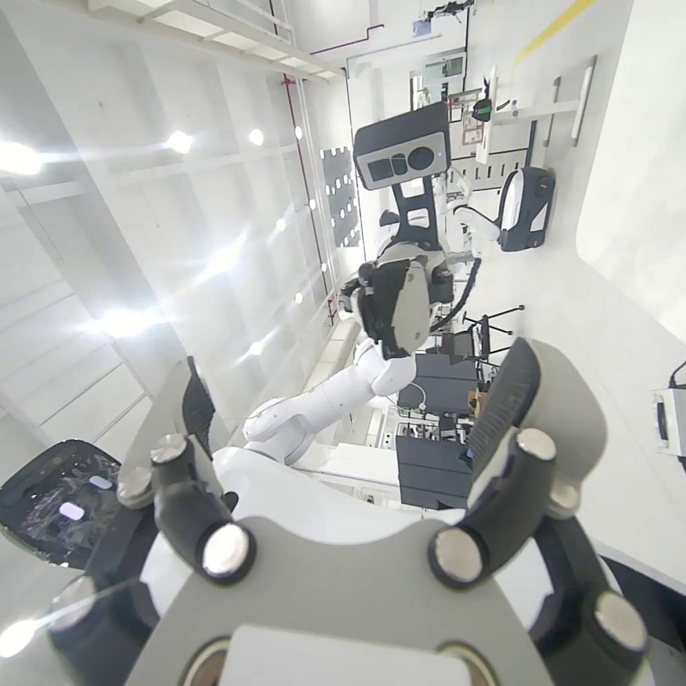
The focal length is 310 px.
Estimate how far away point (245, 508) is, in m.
0.415
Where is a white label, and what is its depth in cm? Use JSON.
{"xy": [277, 674], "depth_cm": 4.5}
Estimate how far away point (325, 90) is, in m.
6.281
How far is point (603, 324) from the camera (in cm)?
176.0
